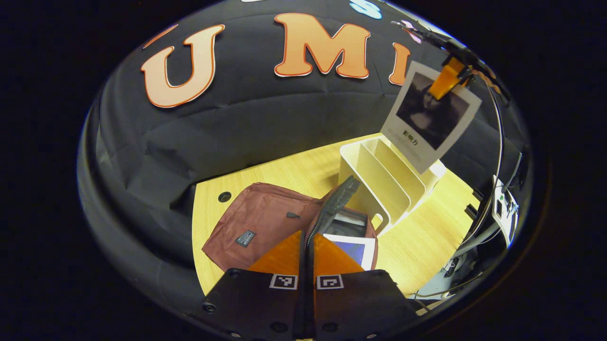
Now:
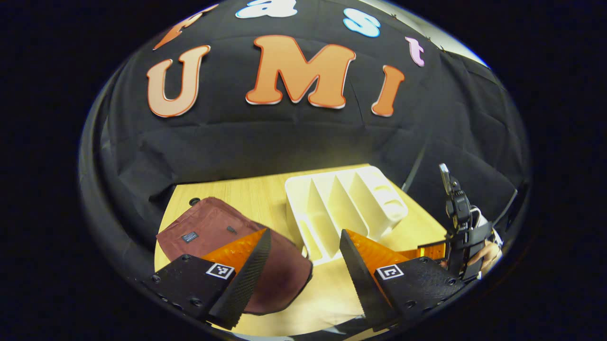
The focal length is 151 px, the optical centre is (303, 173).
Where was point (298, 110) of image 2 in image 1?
[327, 81]
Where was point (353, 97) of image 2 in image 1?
[373, 69]
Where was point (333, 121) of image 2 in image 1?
[358, 91]
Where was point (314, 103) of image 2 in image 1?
[342, 74]
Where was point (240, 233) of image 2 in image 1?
[304, 216]
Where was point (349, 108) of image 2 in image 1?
[370, 79]
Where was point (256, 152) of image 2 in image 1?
[287, 130]
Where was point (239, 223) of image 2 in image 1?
[299, 205]
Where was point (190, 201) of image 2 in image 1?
[220, 198]
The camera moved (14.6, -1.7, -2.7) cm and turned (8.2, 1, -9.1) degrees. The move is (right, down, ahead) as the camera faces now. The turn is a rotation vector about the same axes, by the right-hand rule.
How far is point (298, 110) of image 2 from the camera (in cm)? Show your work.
In image 1: (327, 81)
Lens distortion: too large to triangulate
Depth by eye ≈ 51.4 cm
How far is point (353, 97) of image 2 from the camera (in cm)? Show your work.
In image 1: (373, 69)
Lens distortion: too large to triangulate
Depth by eye ≈ 53.1 cm
